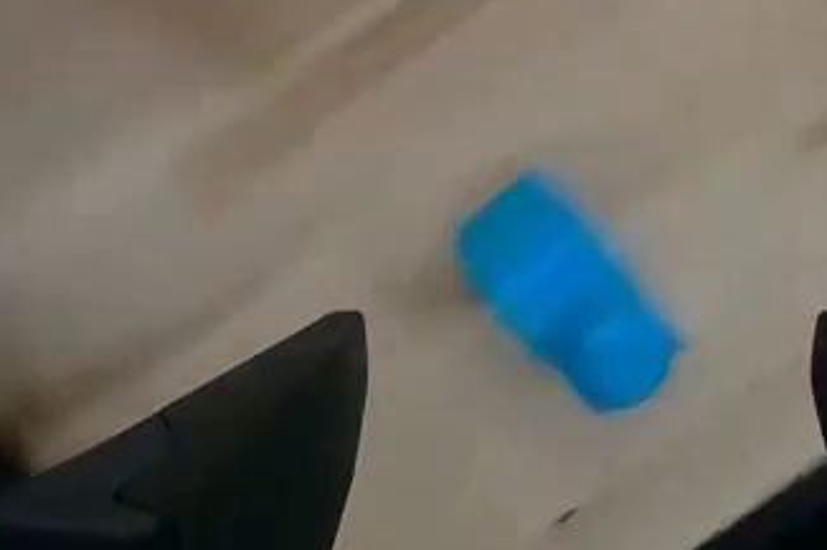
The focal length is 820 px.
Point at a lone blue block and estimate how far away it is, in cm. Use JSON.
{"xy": [569, 295], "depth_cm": 21.0}
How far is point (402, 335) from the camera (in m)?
0.249
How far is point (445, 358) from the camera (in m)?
0.257
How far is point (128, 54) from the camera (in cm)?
20.0
